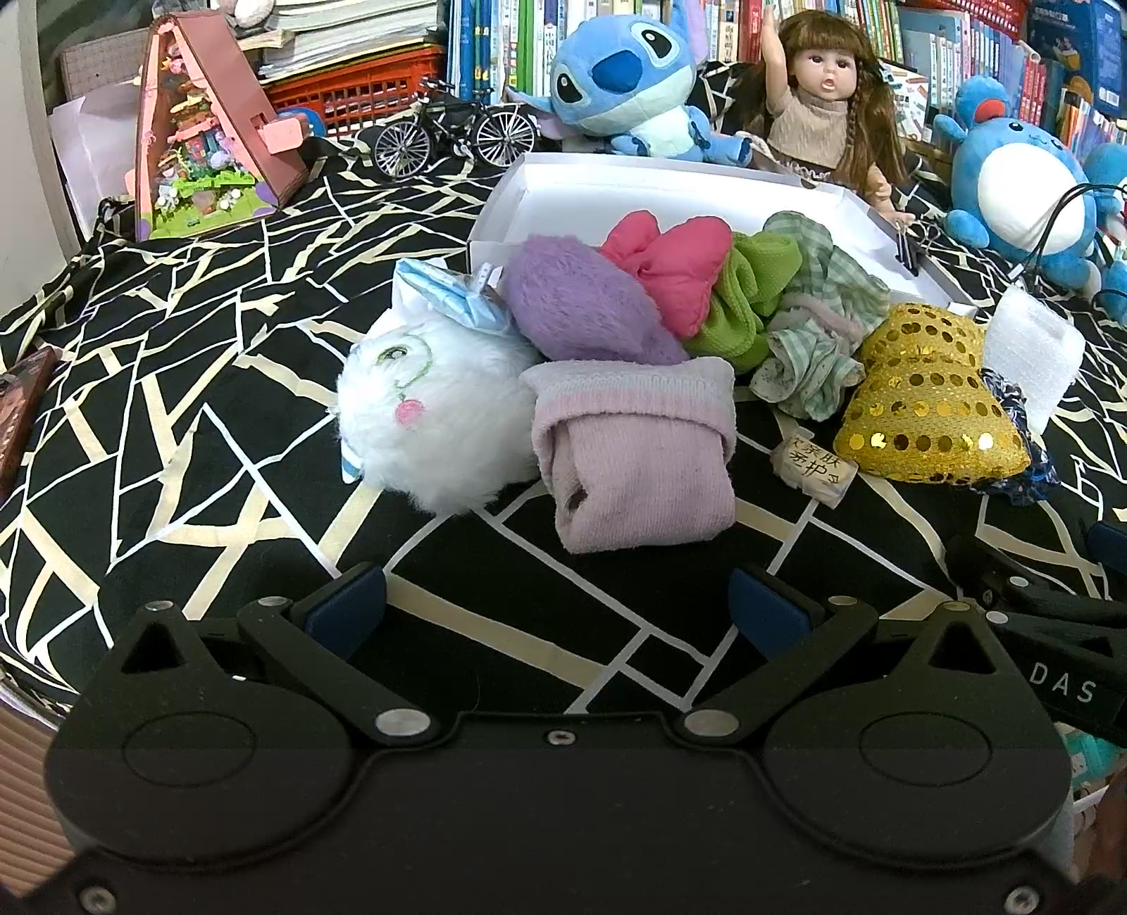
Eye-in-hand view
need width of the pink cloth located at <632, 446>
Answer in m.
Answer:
0.059 m
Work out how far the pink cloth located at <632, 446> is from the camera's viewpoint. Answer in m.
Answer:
0.143 m
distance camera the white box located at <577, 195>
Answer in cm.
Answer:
40.4 cm
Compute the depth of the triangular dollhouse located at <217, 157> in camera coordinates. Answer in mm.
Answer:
381 mm
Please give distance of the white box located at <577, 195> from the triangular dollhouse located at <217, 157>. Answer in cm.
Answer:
36.4 cm
